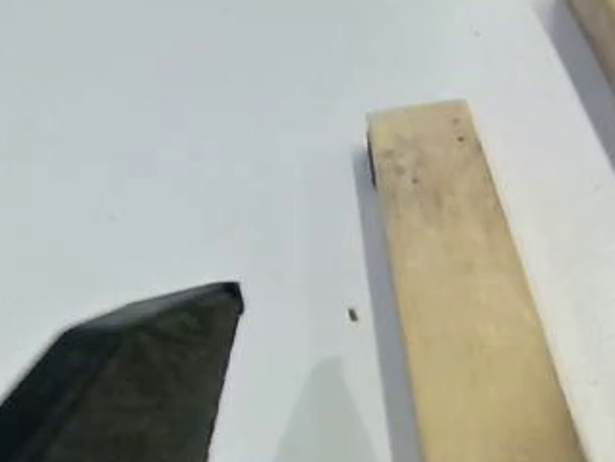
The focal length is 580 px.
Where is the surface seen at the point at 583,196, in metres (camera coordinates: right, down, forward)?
(0.075, -0.010, 0.152)

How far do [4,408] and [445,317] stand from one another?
0.079 meters

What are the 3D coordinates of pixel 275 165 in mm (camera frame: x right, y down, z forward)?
(-9, -19, 178)

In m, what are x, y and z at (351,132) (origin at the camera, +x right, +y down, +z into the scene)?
(0.014, -0.030, 0.183)

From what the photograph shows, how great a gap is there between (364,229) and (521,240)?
41mm

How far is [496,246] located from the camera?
0.125 m

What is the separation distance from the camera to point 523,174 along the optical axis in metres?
0.160

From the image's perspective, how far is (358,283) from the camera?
148mm

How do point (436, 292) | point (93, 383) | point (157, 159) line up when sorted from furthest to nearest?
1. point (157, 159)
2. point (436, 292)
3. point (93, 383)

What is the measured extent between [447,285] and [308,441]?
1.76 inches

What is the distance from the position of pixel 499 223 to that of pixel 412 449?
2.11 inches

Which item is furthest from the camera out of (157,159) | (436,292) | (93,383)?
(157,159)

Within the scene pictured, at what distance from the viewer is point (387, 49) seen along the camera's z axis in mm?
206

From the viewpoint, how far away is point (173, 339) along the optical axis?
0.259ft

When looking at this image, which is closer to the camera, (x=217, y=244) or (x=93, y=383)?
(x=93, y=383)

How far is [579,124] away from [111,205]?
13.9 cm

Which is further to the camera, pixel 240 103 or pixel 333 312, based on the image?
pixel 240 103

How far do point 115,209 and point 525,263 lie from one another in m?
0.114

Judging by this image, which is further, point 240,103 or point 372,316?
point 240,103

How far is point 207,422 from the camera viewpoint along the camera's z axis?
8.7 cm

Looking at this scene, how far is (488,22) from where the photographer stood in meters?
0.207

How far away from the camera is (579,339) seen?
127 millimetres

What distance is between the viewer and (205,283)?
0.152 m
